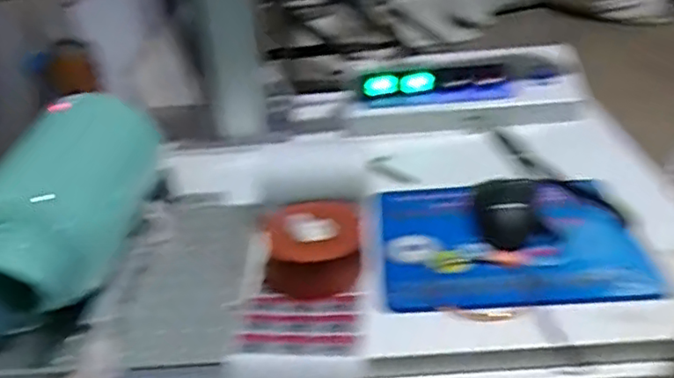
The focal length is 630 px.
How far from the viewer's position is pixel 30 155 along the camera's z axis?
1.856 feet

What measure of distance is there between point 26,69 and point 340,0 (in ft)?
4.021

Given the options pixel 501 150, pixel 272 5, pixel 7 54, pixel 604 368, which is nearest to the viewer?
pixel 604 368

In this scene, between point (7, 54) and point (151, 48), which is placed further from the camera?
point (151, 48)

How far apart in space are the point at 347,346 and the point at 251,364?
83mm

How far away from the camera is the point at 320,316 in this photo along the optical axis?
0.562 metres

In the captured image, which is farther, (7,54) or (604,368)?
(7,54)

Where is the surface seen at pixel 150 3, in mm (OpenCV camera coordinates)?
(-490, -490, 1650)

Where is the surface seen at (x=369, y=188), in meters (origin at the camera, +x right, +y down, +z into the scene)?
(0.037, -0.001, 0.714)

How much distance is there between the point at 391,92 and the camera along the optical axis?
88.9 centimetres

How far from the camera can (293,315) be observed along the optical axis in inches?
22.13

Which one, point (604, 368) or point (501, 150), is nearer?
point (604, 368)

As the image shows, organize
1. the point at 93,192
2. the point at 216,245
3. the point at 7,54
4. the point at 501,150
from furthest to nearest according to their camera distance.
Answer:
1. the point at 7,54
2. the point at 501,150
3. the point at 216,245
4. the point at 93,192

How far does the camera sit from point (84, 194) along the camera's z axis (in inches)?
22.53

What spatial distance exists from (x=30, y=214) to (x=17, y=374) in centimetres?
13.5

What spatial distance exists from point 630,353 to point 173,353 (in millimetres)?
384

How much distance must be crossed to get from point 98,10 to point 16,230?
110.7cm

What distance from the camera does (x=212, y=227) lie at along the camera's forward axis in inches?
26.89

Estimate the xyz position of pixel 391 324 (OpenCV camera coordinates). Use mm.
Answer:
(48, 118, 543)

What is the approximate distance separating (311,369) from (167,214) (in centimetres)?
25.7

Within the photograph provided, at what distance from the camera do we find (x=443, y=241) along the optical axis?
64.5 cm

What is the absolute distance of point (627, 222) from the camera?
0.641m

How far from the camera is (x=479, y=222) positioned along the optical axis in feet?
2.199
